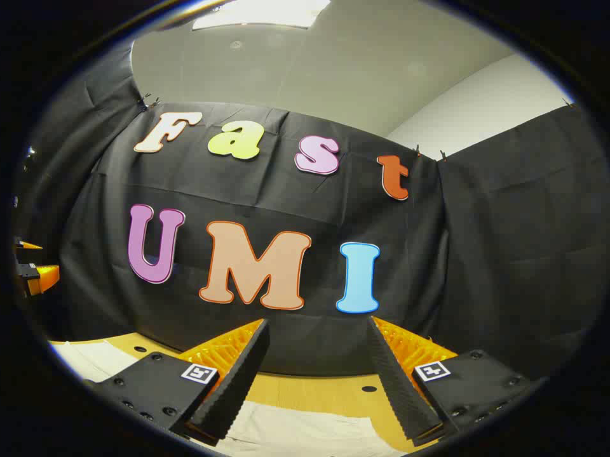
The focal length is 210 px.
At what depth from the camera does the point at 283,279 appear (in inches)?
26.86

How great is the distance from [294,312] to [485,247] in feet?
2.935

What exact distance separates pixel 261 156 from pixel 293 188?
0.663 ft

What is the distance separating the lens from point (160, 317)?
0.570 metres

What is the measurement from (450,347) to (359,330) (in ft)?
1.673

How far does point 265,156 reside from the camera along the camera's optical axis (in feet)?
2.418

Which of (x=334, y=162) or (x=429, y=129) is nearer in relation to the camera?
(x=334, y=162)

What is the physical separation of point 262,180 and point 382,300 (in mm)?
696

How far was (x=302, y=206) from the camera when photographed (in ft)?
2.373

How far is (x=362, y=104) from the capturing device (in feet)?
5.954

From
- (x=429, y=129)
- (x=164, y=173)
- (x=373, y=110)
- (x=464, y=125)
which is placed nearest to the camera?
(x=164, y=173)

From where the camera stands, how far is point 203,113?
2.287 feet

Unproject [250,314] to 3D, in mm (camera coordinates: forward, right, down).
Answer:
(652, -199, 347)

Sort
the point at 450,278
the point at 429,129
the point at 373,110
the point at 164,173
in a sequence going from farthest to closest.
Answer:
the point at 373,110 > the point at 429,129 > the point at 450,278 > the point at 164,173

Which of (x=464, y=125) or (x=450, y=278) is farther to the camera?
(x=464, y=125)

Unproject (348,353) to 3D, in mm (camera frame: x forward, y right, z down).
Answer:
(635, 160, 546)

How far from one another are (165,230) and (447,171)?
1443 millimetres

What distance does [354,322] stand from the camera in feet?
2.204

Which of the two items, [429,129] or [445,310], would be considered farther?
[429,129]

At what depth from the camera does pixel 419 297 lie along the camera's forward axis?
74.1cm

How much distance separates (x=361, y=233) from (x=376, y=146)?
52.0 centimetres

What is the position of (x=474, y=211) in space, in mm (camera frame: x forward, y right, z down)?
(747, 836, -103)

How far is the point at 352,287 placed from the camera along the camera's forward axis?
27.92 inches
